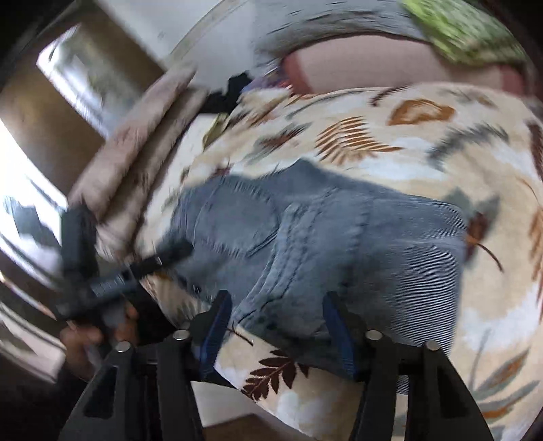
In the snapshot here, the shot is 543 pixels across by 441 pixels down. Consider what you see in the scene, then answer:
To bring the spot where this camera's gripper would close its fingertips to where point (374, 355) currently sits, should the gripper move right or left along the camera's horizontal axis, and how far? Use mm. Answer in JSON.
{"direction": "right", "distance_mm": 35}

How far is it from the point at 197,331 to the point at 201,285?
205 millimetres

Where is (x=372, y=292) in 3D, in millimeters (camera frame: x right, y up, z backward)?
(84, -46, -162)

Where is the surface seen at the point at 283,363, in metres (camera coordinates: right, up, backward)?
(0.009, -0.120, -0.176)

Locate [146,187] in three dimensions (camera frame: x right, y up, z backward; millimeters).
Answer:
(-391, 158, -537)

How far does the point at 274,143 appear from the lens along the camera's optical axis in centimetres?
41.7

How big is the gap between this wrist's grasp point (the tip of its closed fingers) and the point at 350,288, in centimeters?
8.0

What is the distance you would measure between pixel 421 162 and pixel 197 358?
30.4cm

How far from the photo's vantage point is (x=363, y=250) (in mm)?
186

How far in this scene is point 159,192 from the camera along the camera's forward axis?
560 mm

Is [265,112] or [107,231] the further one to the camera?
[265,112]

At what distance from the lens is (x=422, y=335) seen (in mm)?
120

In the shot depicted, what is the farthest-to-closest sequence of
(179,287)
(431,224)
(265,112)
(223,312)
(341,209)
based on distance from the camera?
(265,112), (179,287), (341,209), (431,224), (223,312)

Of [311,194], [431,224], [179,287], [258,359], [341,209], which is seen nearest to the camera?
[431,224]

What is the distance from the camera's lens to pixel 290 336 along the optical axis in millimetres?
183

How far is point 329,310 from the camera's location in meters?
0.103

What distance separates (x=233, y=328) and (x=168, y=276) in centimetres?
18.8

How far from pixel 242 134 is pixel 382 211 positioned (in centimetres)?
48.0

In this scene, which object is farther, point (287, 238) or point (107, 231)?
point (107, 231)

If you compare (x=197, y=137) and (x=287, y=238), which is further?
(x=197, y=137)

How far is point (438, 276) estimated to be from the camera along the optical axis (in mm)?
137

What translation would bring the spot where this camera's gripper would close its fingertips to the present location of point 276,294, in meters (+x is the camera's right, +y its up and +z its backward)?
(0.001, -0.020, -0.075)

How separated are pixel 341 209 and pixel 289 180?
0.311 feet

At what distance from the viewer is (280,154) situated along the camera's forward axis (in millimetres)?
373

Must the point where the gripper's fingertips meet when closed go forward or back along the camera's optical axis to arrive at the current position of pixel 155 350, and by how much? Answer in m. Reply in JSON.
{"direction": "back", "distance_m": 0.061}

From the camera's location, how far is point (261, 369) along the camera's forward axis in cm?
18.4

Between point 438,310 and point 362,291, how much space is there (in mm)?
72
